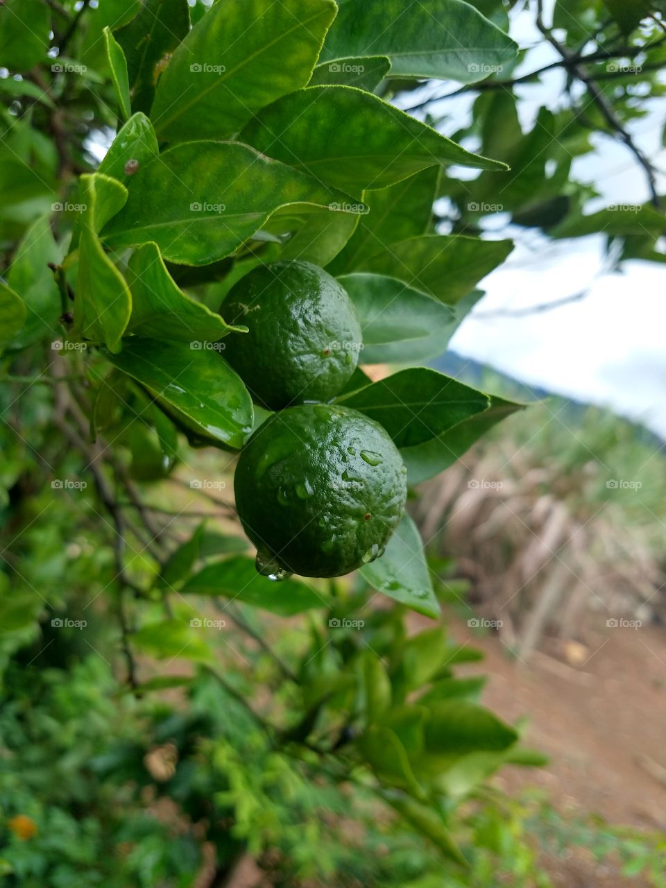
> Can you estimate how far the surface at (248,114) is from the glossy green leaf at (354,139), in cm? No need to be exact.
4
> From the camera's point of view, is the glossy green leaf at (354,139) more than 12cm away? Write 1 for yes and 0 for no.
1
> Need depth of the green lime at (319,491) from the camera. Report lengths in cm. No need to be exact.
26
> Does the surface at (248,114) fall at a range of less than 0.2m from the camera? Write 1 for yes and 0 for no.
0
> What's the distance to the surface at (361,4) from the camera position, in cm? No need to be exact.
29
